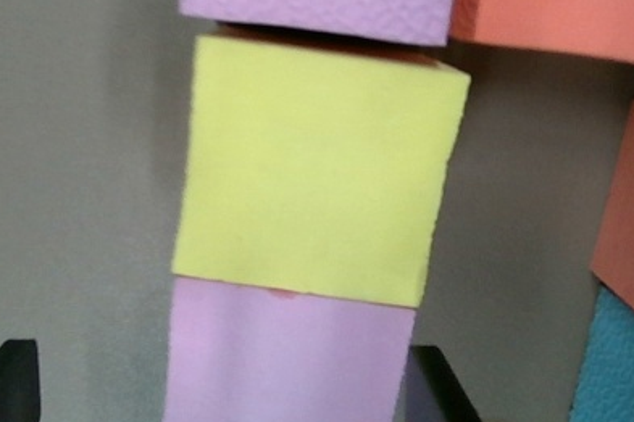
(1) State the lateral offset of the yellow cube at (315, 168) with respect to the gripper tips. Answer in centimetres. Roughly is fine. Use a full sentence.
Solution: To line the gripper up with the yellow cube at (315, 168), it needs to move 2 centimetres right.
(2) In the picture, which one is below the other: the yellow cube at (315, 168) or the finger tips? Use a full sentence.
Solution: In the picture, the finger tips are below the yellow cube at (315, 168).
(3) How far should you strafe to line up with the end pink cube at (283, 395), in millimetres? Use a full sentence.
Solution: The side-to-side move that centers the gripper on the end pink cube at (283, 395) is 16 millimetres right.
